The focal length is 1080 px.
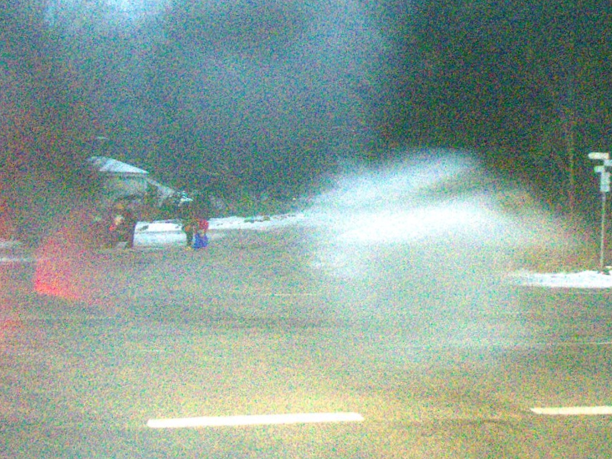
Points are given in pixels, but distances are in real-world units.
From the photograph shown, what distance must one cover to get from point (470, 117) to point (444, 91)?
154 inches

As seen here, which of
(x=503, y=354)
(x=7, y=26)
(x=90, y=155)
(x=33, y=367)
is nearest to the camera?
(x=33, y=367)

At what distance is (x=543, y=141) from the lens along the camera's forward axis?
36.9m

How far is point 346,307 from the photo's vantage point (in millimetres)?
15846

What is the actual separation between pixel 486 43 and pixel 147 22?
14876 mm

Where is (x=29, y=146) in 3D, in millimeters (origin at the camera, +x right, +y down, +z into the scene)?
(-11514, -3306, 45337)

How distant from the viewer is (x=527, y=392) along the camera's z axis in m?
9.00

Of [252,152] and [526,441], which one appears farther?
[252,152]

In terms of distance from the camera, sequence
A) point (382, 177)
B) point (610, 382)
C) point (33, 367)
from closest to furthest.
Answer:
point (610, 382), point (33, 367), point (382, 177)

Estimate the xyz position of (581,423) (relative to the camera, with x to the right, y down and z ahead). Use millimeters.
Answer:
(1963, 1319, 7700)

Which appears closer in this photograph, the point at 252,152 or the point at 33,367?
the point at 33,367

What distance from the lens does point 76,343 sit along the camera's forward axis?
12007mm

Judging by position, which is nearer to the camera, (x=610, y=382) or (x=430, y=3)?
(x=610, y=382)

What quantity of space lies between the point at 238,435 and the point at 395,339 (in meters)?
4.76

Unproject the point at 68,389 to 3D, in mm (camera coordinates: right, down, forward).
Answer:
(-1972, 1271, 9066)

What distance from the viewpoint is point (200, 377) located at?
9.59m

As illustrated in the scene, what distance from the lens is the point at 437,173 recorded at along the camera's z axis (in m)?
41.4

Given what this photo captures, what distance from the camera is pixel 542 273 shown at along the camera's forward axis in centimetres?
2563

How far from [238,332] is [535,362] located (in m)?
3.83

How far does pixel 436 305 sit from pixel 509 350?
532 cm

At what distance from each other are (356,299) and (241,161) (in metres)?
55.9

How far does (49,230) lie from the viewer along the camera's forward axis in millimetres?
39952

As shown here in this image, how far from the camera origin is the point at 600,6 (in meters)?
37.9
